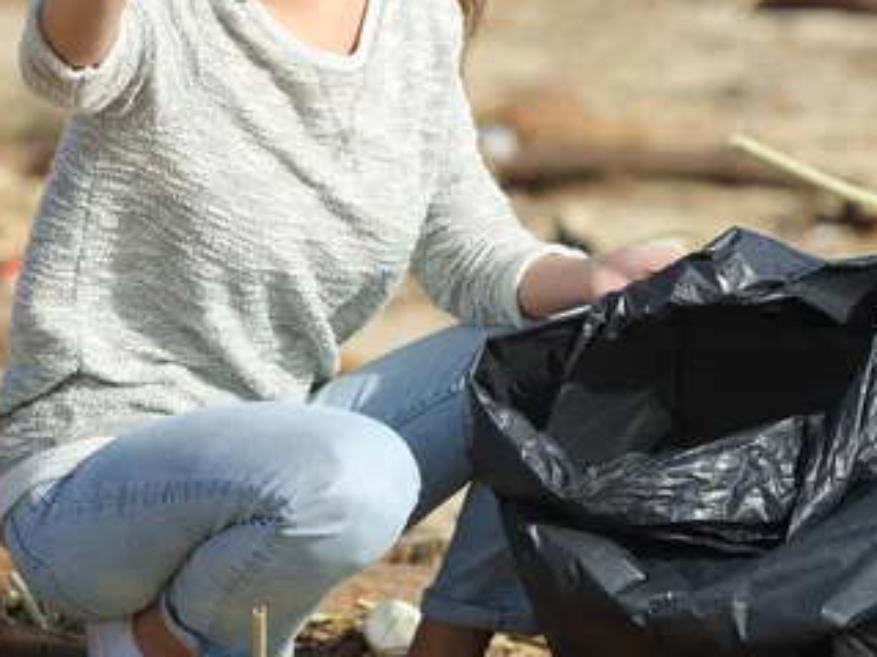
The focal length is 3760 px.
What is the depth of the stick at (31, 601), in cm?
608.0
